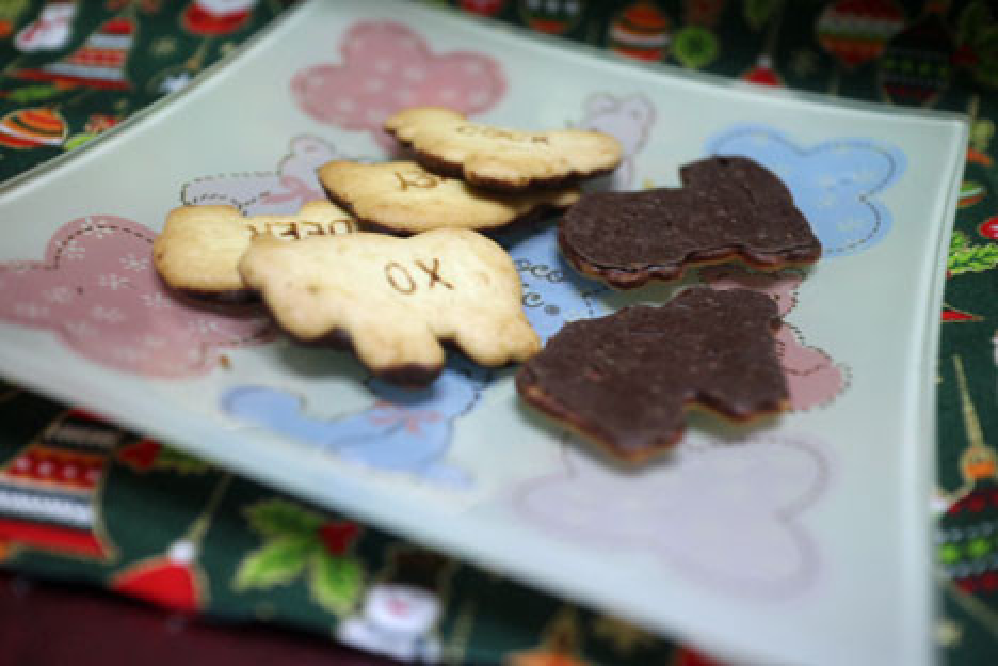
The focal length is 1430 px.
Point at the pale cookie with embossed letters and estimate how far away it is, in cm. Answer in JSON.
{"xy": [397, 297], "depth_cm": 24.5}
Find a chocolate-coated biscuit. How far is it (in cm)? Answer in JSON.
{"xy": [660, 370], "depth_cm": 23.9}
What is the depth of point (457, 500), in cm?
21.4
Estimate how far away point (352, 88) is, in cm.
31.6
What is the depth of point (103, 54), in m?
0.327
